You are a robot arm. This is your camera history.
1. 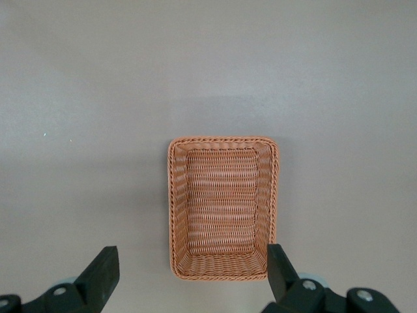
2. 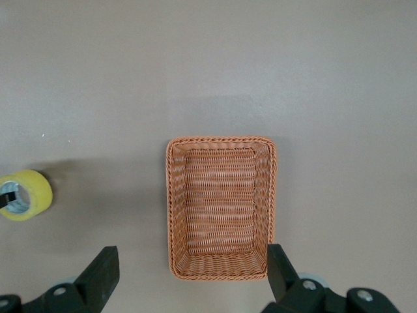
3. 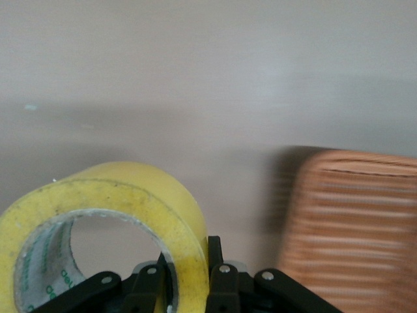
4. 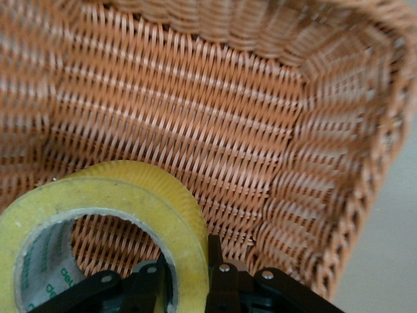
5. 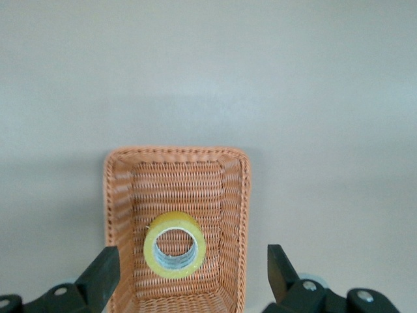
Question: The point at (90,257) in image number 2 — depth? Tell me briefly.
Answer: Maybe 24.9 inches.

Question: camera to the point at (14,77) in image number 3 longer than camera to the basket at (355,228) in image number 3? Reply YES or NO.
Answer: NO

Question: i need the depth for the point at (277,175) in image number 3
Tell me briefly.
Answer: About 12.1 inches.

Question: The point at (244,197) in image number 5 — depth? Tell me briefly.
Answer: Roughly 17.0 inches from the viewpoint.

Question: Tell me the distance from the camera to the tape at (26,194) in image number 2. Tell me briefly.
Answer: 23.3 inches, roughly.

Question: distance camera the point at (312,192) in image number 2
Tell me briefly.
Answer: 23.8 inches from the camera.

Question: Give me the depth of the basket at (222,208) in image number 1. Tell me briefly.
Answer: I'd estimate 24.2 inches.

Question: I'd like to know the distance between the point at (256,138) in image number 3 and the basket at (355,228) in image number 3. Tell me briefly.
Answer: Somewhere around 7.6 inches.

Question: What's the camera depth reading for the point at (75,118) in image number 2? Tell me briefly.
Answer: I'd say 23.2 inches.

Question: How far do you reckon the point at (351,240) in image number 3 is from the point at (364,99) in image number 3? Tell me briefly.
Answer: The distance is about 7.4 inches.

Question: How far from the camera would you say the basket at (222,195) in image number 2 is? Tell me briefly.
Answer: Maybe 24.0 inches.

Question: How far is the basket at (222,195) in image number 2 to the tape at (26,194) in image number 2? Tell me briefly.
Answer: Roughly 18.3 inches in a straight line.

